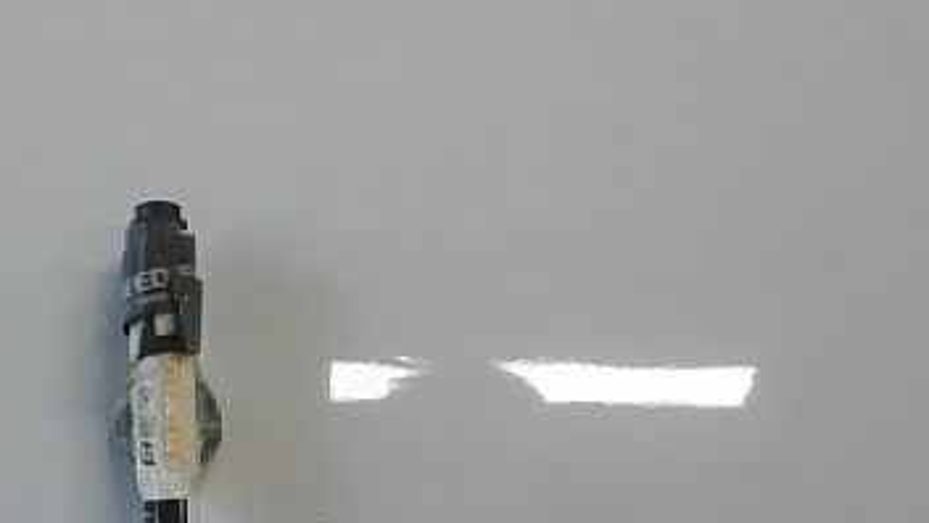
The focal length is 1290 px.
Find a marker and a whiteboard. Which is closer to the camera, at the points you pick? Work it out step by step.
Marker: at (159, 429), depth: about 34.2 cm
Whiteboard: at (719, 101), depth: about 38.1 cm
Depths: 34.2 < 38.1
Closer to the camera: marker
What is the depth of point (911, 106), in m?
0.382
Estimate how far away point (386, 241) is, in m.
0.374
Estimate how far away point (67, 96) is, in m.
0.374
